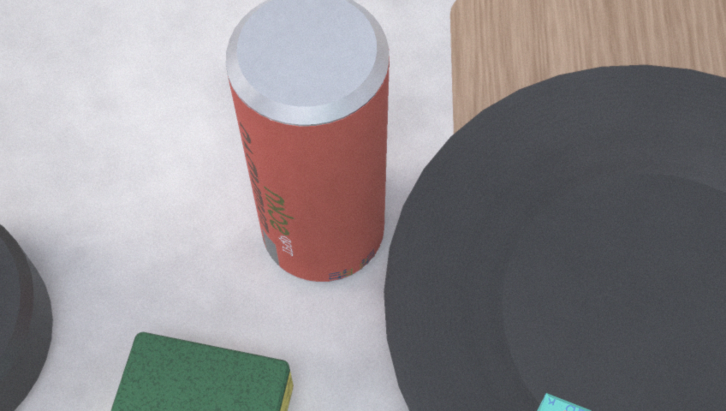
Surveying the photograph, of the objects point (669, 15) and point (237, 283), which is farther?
point (669, 15)

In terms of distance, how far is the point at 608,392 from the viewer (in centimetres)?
41.0

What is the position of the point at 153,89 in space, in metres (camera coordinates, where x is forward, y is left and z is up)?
(0.483, 0.098, 0.054)

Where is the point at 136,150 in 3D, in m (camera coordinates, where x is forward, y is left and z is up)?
(0.468, 0.103, 0.025)

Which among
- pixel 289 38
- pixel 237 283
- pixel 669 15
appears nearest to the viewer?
pixel 289 38

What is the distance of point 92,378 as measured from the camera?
419 mm

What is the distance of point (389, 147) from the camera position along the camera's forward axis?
1.534 ft

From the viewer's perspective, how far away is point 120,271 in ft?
1.44

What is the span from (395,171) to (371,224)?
61 mm

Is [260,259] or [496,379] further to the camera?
[260,259]

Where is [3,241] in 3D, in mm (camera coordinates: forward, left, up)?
(408, 143, -14)

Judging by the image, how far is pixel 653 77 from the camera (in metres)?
0.46

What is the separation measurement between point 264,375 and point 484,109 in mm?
167

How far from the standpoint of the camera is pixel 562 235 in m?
0.44

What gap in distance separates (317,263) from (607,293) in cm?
12.2

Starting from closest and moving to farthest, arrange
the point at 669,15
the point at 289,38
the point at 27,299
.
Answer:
the point at 289,38
the point at 27,299
the point at 669,15

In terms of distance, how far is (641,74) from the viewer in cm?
46.5

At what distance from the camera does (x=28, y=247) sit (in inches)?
17.54

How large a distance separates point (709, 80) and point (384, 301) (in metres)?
0.18

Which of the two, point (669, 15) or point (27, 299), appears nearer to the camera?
point (27, 299)

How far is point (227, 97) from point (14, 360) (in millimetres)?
158

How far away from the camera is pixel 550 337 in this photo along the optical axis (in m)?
0.42

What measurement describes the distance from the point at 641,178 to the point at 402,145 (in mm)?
107
